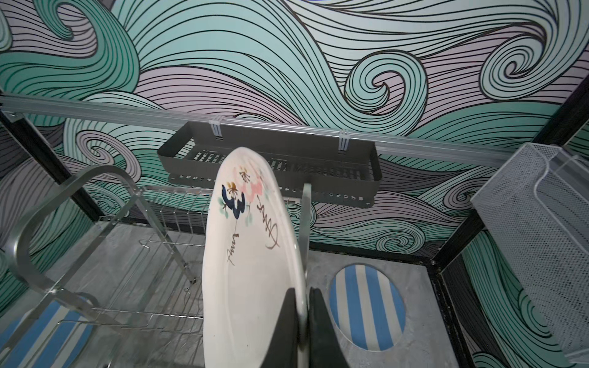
Determine the axial distance between the fingertips and the white plate at column 246, row 220. Use inches.
=> Still 3.0 in.
Which way should I jog the tool to line it up with the white plate at column 246, row 220, left or right?
=> Left for the white plate at column 246, row 220.
